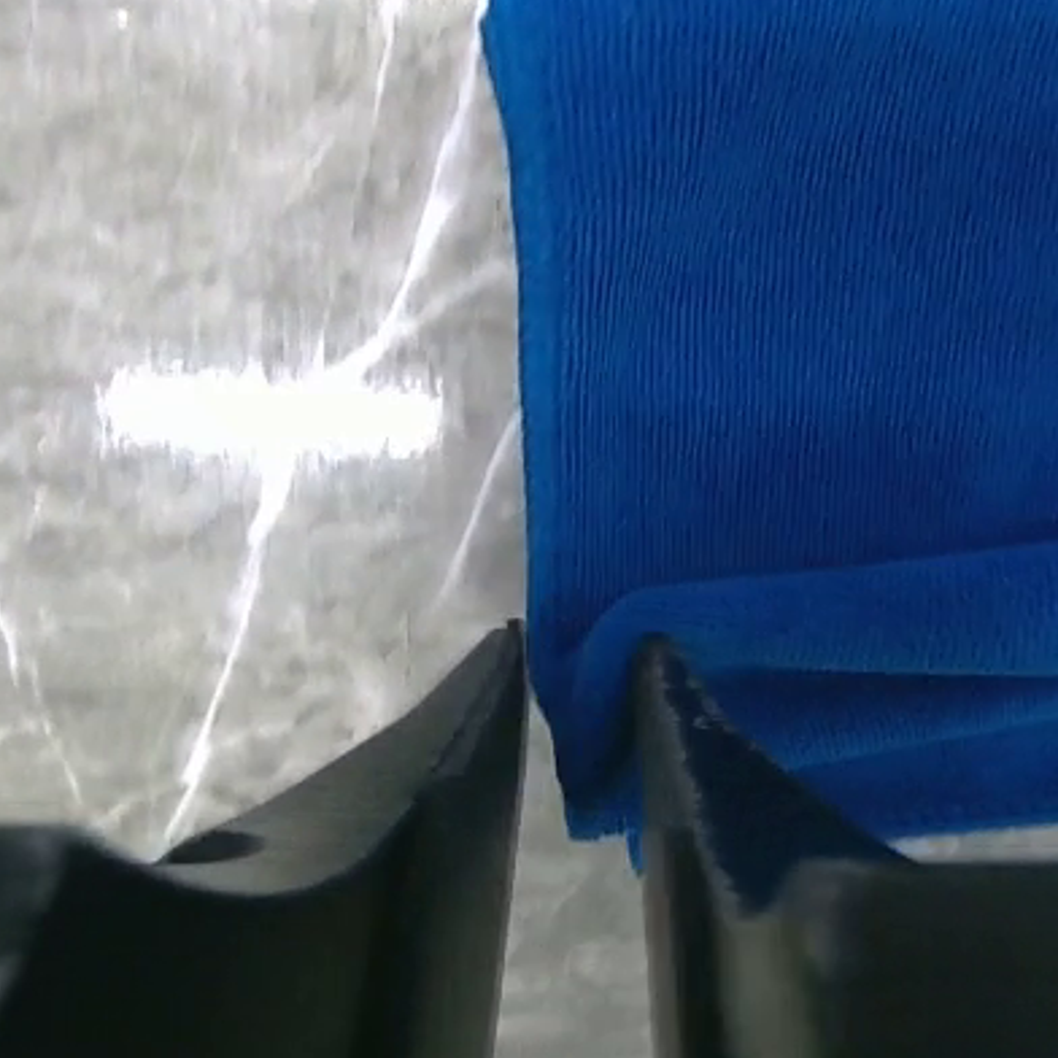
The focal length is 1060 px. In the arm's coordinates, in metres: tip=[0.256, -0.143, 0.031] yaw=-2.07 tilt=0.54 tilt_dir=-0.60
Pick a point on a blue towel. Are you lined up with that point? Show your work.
Blue towel: at (1008, 238)
Going straight down, the gripper lands at: (580, 655)
Error right in the image ≈ 0.057 m
Error up in the image ≈ 0.058 m
Image right, in the arm's axes = (cos(yaw), sin(yaw)) = (cos(-2.07), sin(-2.07)) = (-0.479, -0.878)
Image up, in the arm's axes = (-sin(yaw), cos(yaw)) = (0.878, -0.479)
Move = error right × image right + error up × image up = 0.057 × (-0.479, -0.878) + 0.058 × (0.878, -0.479) = (0.024, -0.078) m
Goal = tip + move = (0.256, -0.143) + (0.024, -0.078) = (0.280, -0.221) m
Distance to move = √(0.024² + (-0.078)²) = 0.082 m
Lined up (within 0.02 m)? 0.082 ≥ 0.02, so no
